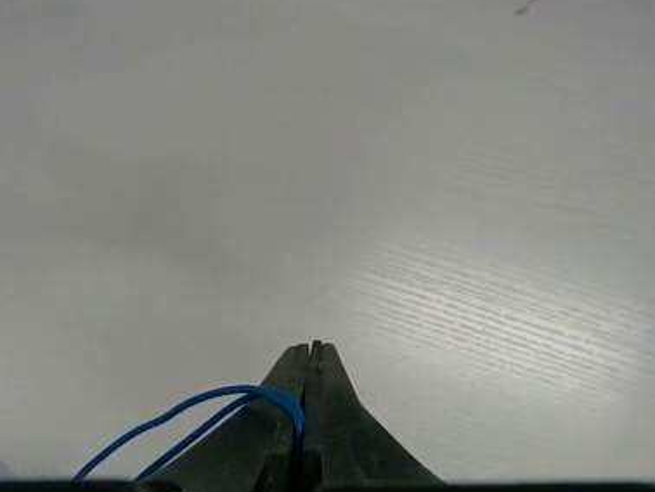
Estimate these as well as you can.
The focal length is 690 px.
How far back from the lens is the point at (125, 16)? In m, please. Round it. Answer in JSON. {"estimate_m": 0.40}
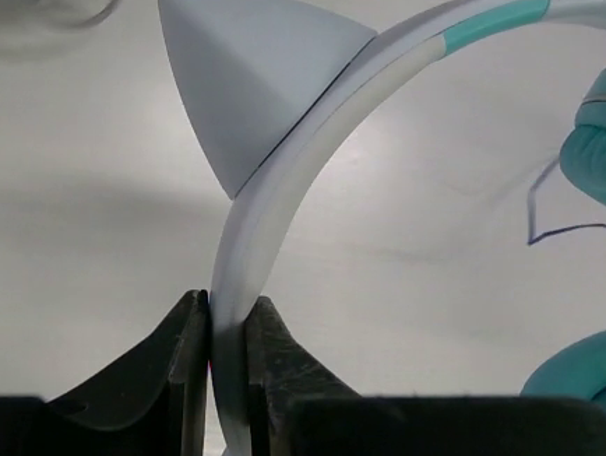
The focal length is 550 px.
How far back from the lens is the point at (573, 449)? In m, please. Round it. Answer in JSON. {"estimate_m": 0.03}
